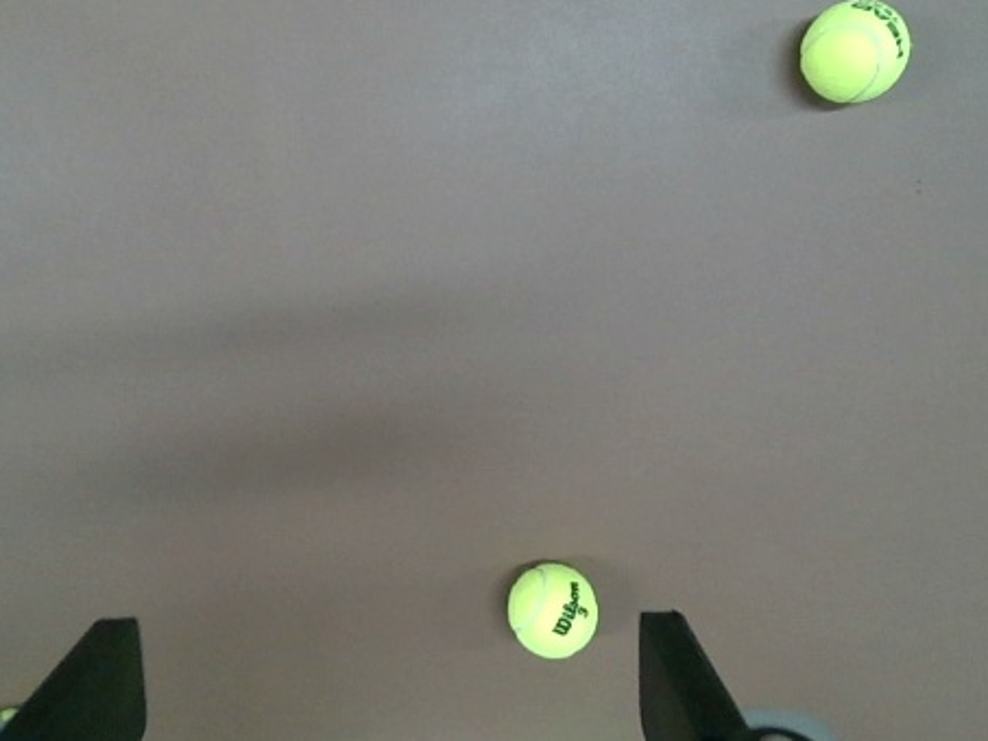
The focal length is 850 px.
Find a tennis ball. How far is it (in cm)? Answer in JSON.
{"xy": [858, 44], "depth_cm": 54.2}
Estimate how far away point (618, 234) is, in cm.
62.7
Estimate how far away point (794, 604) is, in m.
0.679
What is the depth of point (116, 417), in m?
0.665
